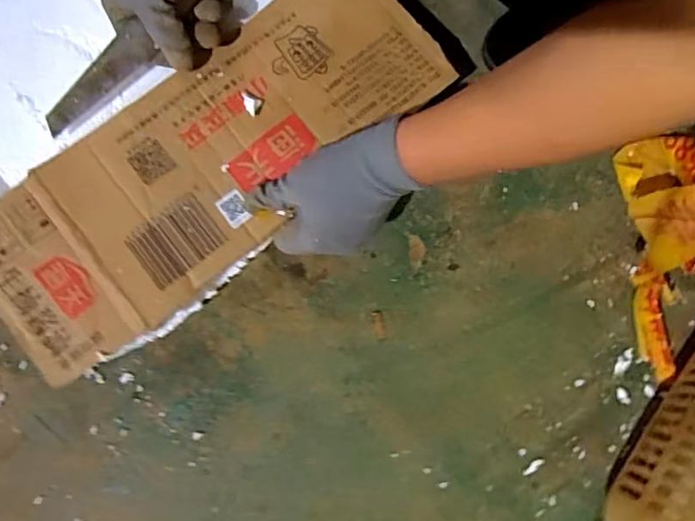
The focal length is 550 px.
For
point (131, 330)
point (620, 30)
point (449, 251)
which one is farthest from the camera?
point (449, 251)

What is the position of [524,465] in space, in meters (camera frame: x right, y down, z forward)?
(0.137, 0.157, 0.436)

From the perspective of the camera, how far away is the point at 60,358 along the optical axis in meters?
0.401

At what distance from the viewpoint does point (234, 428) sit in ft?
1.447

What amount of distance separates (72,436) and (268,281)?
7.56 inches

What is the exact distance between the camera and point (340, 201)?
1.189 feet

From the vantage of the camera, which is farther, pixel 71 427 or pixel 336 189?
pixel 71 427

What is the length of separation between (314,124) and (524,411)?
0.280 metres

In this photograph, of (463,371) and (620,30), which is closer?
(620,30)

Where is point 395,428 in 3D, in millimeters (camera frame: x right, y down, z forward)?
(38, 131, 440)

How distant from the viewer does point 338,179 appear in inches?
14.14

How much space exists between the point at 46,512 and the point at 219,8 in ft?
1.331

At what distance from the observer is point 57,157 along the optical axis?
0.424m

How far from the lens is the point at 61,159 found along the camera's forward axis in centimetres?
42.3

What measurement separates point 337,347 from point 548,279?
0.597ft

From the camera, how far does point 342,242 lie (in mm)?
375

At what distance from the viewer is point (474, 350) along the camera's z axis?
44.9 cm

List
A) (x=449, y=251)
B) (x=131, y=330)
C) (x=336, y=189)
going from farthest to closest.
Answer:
(x=449, y=251), (x=131, y=330), (x=336, y=189)

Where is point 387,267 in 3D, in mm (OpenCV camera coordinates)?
(33, 5, 453)

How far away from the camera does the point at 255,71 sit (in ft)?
1.427

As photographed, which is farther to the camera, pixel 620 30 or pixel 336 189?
pixel 336 189

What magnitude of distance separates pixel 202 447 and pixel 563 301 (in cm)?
31.1

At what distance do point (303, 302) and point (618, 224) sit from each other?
27.0cm
